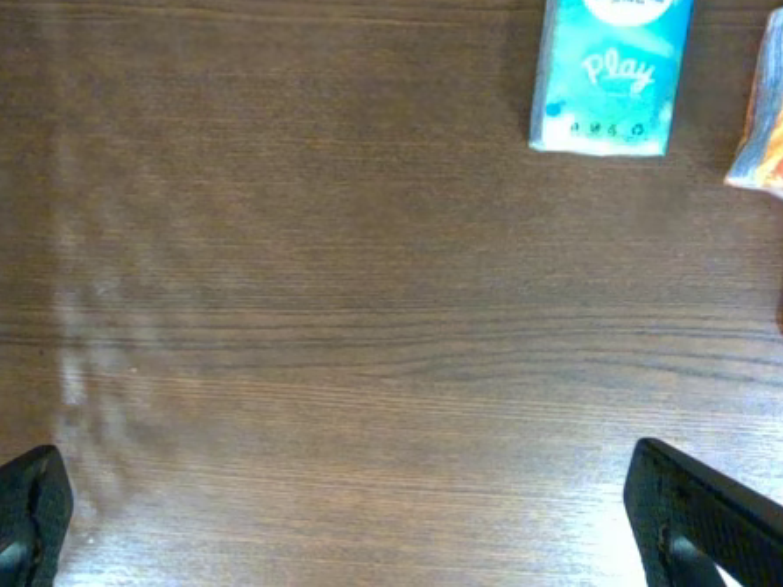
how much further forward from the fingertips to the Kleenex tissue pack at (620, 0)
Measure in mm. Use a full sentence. The approach-axis offset between the TCP and the Kleenex tissue pack at (620, 0) is 180 mm.
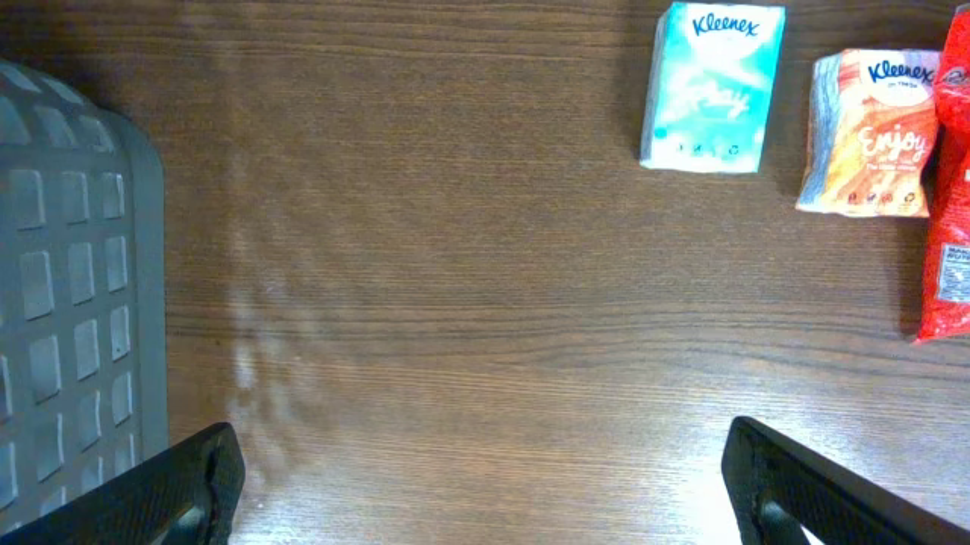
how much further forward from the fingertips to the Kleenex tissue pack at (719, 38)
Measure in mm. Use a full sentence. The approach-axis offset between the TCP and the Kleenex tissue pack at (719, 38) is 180 mm.
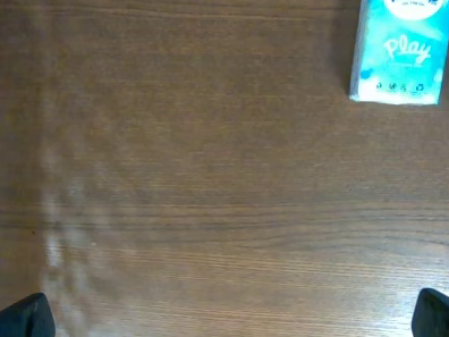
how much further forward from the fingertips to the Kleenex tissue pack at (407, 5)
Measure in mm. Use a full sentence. The approach-axis offset between the TCP and the Kleenex tissue pack at (407, 5) is 180 mm.
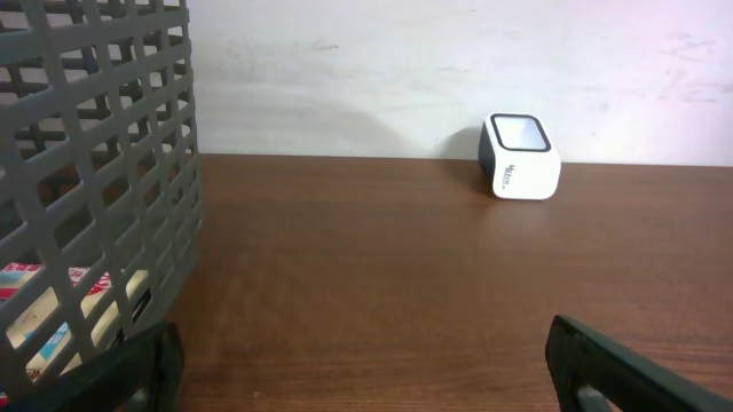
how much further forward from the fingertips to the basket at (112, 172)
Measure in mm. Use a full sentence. The approach-axis offset between the TCP and the basket at (112, 172) is 111 mm.
